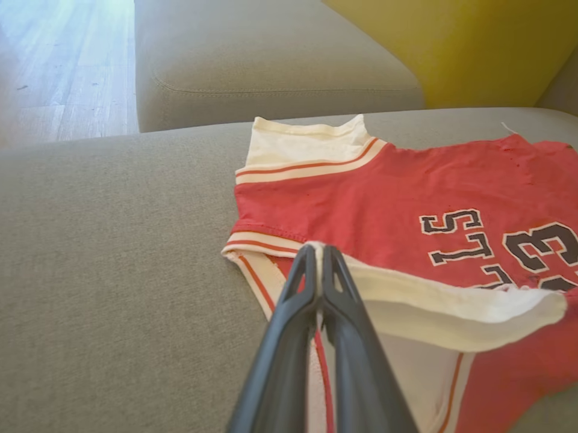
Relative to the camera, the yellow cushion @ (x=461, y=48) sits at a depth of 586 mm.
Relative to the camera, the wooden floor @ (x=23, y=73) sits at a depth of 1151 mm.
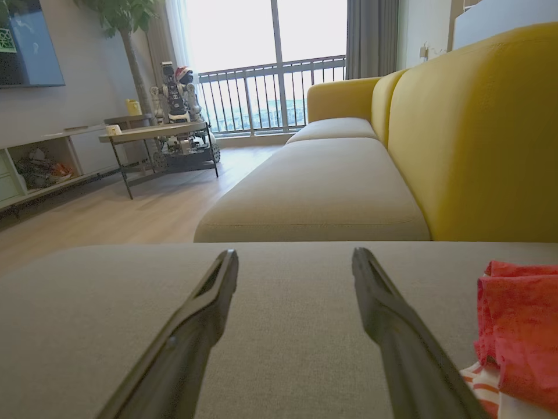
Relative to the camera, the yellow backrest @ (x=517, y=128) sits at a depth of 473 mm.
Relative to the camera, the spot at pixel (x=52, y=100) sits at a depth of 2559 mm.
